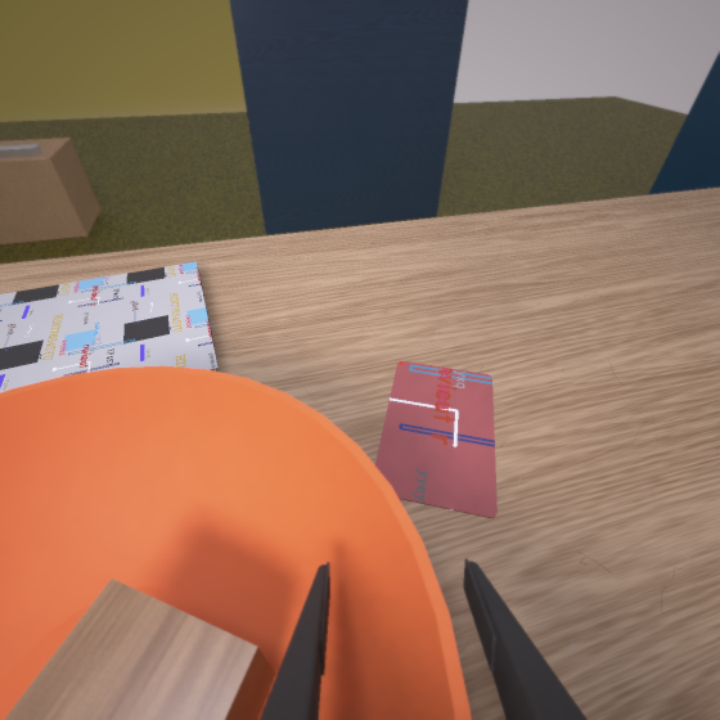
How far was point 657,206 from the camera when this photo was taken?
414 mm

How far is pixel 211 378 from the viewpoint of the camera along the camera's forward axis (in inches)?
5.39

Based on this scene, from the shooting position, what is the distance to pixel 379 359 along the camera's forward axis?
9.17 inches

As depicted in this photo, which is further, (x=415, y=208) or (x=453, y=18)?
(x=415, y=208)

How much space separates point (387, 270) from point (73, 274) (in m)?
0.240

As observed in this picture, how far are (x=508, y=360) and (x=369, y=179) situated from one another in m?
1.760

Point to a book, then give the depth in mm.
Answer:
(106,325), 238 mm

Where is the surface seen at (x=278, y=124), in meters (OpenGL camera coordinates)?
(-0.322, 0.930, -1.548)

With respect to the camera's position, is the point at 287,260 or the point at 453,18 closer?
the point at 287,260

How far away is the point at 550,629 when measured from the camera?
134 mm

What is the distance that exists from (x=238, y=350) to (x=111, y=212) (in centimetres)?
225.0

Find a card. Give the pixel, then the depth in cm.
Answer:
(440, 439), 19.0 cm

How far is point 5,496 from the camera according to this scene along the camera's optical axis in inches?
5.28

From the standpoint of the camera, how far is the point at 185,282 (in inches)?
10.82

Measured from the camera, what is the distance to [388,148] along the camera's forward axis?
1.722 meters

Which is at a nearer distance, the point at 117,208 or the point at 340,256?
the point at 340,256

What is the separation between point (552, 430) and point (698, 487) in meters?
0.062

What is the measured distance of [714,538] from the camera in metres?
0.158

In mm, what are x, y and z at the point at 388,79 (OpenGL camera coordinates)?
(114, 1108, -1550)
